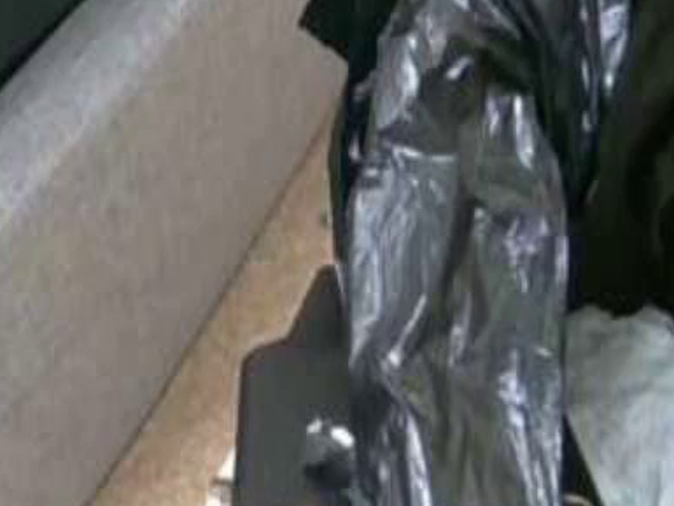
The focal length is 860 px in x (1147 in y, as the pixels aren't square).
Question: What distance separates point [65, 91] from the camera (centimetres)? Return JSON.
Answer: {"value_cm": 38.4}

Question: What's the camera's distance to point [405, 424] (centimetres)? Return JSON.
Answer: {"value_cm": 9.9}

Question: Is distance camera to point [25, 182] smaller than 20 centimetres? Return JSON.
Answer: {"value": false}

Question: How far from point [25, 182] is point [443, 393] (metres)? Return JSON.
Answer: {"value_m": 0.304}

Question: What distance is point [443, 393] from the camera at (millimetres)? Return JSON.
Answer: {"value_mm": 100}

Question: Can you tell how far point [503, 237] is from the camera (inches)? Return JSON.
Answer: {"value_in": 4.2}

